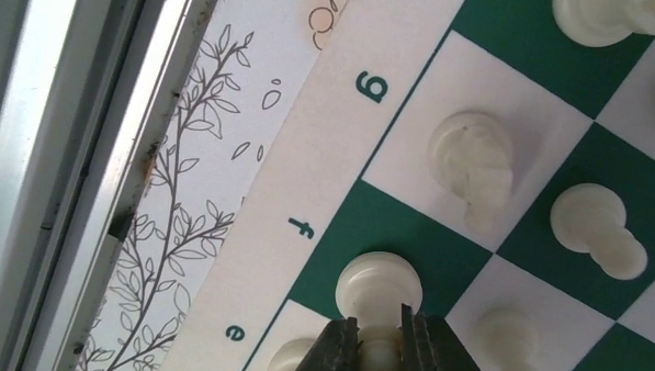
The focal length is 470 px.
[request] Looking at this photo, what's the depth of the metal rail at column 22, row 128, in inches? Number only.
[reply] 4.4
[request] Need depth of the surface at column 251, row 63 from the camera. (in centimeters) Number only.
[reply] 10.2
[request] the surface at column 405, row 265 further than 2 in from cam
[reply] yep
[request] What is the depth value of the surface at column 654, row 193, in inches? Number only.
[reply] 3.8
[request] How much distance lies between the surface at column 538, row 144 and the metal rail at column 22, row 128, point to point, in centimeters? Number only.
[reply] 11.5
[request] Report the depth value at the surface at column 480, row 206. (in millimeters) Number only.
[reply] 75
